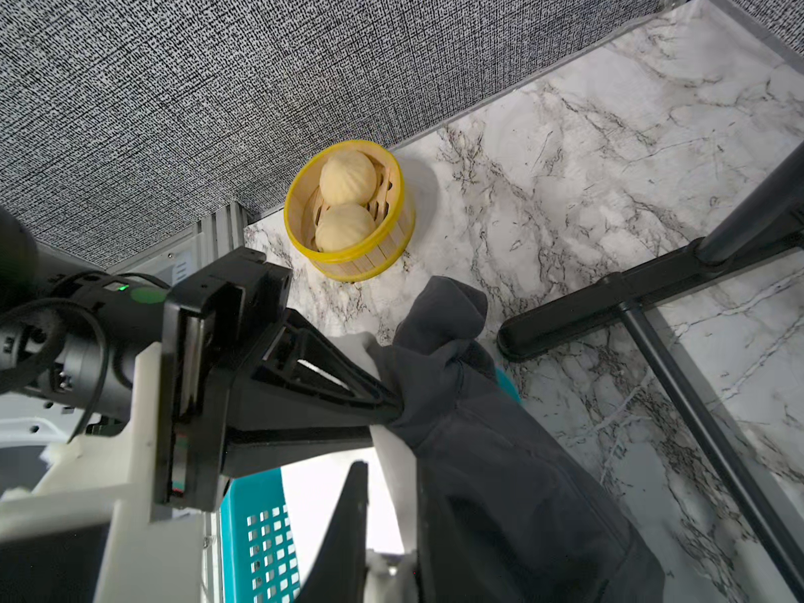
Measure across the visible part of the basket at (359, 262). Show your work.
Actual size: about 17.7 cm
Edges: (307, 164), (399, 256)
Size in pixels = sqrt((399 - 307)^2 + (256 - 164)^2) = 130 px
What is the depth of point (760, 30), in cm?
40.2
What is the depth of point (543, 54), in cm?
51.2
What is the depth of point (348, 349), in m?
0.194
